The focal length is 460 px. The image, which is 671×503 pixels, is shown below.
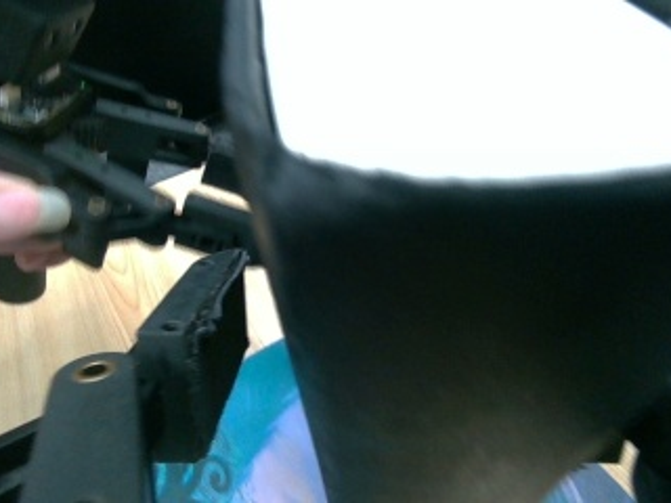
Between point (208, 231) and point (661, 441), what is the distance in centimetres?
14.8

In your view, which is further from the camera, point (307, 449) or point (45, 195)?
point (307, 449)

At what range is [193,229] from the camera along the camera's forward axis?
0.563 feet

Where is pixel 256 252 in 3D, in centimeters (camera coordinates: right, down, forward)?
(-3.1, 0.0, 18.1)

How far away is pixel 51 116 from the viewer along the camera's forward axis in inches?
6.37

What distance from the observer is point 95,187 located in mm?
157

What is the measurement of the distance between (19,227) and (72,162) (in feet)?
0.095

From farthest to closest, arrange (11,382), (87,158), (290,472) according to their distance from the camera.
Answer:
(11,382) > (290,472) > (87,158)

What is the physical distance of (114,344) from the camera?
0.993 ft

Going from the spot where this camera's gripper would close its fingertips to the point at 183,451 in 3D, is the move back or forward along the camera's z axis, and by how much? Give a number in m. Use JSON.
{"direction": "back", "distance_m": 0.042}

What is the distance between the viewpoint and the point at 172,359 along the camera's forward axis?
0.067 metres

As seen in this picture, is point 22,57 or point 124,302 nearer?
point 22,57

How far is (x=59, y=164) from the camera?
155mm

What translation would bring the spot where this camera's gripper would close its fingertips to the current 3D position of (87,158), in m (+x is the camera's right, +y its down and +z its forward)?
(-0.097, -0.040, 0.049)

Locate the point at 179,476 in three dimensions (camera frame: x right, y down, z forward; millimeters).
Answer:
(-73, 106, 213)

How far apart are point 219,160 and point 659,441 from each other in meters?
0.187

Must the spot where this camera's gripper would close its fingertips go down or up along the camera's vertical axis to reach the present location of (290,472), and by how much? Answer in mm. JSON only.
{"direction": "down", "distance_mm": 95}

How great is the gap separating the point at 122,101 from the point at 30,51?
0.050 m

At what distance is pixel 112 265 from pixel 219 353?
1.047 feet

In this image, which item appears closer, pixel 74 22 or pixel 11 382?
pixel 74 22

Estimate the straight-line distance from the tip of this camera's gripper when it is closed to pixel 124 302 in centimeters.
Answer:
27.1

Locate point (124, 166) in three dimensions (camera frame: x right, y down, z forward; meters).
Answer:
(-0.095, -0.039, 0.205)

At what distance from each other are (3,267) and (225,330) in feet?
0.593

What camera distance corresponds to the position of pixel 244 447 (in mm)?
218

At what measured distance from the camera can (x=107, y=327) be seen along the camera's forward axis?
313 mm

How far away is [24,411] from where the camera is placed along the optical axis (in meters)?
0.273

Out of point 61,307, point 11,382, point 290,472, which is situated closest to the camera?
point 290,472
